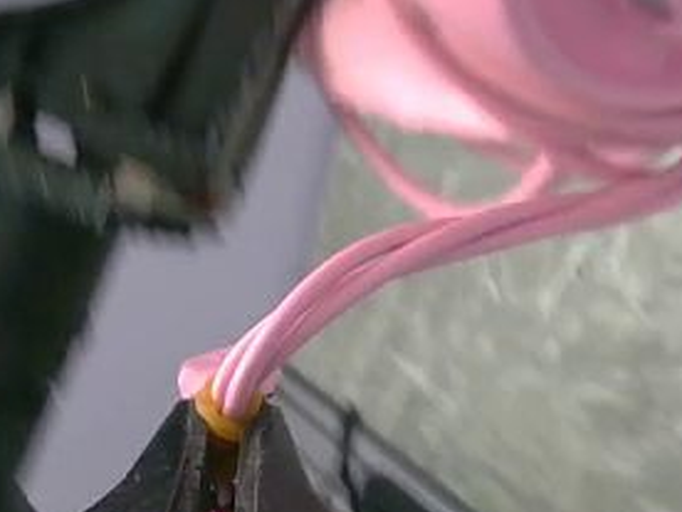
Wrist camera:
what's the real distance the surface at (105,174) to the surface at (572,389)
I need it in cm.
The straight-line distance between the surface at (105,174) and the surface at (572,389) is 32.5 cm.

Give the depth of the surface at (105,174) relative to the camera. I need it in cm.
From the viewpoint of this photo, the surface at (105,174) is 23.6 cm away.

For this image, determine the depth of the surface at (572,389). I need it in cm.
Measured from the camera, the surface at (572,389) is 49.7 cm away.

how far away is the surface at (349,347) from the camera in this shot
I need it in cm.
Measured from the camera, the surface at (349,347) is 71.6 cm away.

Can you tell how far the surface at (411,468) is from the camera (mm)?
Along the camera's viewing axis, the surface at (411,468) is 615 mm out.

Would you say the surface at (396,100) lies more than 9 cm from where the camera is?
yes

